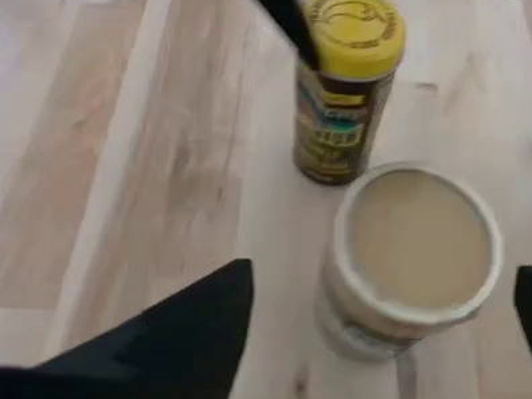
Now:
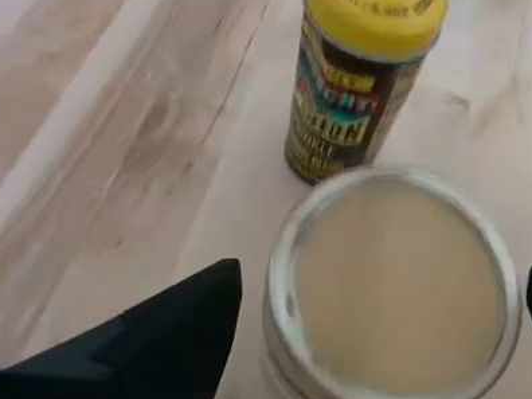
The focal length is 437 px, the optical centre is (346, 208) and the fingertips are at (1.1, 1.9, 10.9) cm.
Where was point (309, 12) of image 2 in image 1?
[305, 57]
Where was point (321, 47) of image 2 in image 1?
[320, 82]
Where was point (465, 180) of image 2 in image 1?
[446, 152]
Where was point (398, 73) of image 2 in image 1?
[380, 84]
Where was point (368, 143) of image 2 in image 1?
[364, 140]
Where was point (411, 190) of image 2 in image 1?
[412, 174]
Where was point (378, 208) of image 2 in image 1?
[396, 193]
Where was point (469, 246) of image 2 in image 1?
[463, 207]
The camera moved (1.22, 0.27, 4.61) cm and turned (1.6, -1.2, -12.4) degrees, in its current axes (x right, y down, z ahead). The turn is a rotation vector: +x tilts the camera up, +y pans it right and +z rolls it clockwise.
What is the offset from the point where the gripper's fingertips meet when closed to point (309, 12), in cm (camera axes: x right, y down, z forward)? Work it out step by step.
Match in image 1: (305, 57)
Lens distortion: small
Corrected for the turn = (305, 57) rotated by (-1.6, 1.2, 12.4) degrees = (346, 66)
Shift in y = 66 − 12 = 54 px
Pixels from centre = 66 − 208 = -142 px
Depth = (focal length × move down − pixels from centre × move ahead) / shift = (437 × 0.27 − (-142) × 4.61) / 54 = (117.99 − (-654.62)) / 54 = 772.61 / 54 = 14.3 cm
Right of the camera = (x − centre x) × depth / focal length = (309 − 346) × 14.3 / 437 = -1.2 cm
Down from the camera = (y − centre y) × depth / focal length = (12 − 208) × 14.3 / 437 = -6.4 cm
Offset = (right, down, depth) − fingertips = (-1.2, -6.4, 14.3) − (1.1, 1.9, 10.9) = (-2.3, -8.3, 3.4) cm
Would the fingertips close on that exact spot? no
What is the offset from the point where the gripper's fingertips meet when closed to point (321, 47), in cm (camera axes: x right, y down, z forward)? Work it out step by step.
Match in image 1: (320, 82)
Lens distortion: small
Corrected for the turn = (320, 82) rotated by (-1.6, 1.2, 12.4) degrees = (355, 93)
Shift in y = 93 − 47 = 46 px
Pixels from centre = 93 − 208 = -115 px
Depth = (focal length × move down − pixels from centre × move ahead) / shift = (437 × 0.27 − (-115) × 4.61) / 46 = (117.99 − (-530.15)) / 46 = 648.14 / 46 = 14.1 cm
Right of the camera = (x − centre x) × depth / focal length = (321 − 346) × 14.1 / 437 = -0.8 cm
Down from the camera = (y − centre y) × depth / focal length = (47 − 208) × 14.1 / 437 = -5.2 cm
Offset = (right, down, depth) − fingertips = (-0.8, -5.2, 14.1) − (1.1, 1.9, 10.9) = (-1.9, -7.1, 3.2) cm
Would the fingertips close on that exact spot? no
